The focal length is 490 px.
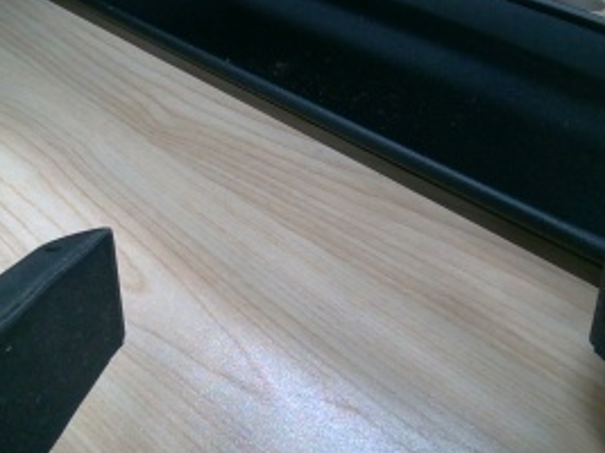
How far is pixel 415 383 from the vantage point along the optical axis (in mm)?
171

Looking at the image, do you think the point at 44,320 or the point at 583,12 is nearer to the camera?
the point at 44,320

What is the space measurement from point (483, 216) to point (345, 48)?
14.0 centimetres

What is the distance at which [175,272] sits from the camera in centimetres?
19.4

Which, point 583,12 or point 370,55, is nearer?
point 370,55

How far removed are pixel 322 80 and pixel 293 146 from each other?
0.05 metres

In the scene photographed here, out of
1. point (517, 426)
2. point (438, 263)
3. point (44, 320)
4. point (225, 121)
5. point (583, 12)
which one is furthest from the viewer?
point (583, 12)

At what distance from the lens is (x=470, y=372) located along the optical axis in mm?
175

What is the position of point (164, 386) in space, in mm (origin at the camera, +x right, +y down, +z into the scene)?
(-45, 52, 163)

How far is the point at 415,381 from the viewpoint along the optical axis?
171mm

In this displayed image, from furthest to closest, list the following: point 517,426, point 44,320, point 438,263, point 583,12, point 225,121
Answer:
point 583,12 > point 225,121 > point 438,263 > point 517,426 > point 44,320

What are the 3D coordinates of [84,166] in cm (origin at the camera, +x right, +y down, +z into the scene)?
(-10.2, -2.8, 23.1)

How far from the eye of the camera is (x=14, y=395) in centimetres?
6.5

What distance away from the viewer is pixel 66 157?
0.23 m

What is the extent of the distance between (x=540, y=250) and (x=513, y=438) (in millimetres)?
90

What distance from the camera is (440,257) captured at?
0.693ft

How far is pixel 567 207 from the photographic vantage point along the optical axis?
0.703 ft

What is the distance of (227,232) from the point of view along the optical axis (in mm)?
211

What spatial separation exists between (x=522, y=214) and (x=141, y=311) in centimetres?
16.2

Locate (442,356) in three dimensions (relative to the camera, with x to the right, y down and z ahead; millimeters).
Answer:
(51, 47, 179)

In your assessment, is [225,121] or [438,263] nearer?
[438,263]

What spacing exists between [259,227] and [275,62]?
0.12 m

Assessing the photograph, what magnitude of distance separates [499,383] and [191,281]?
0.12 m
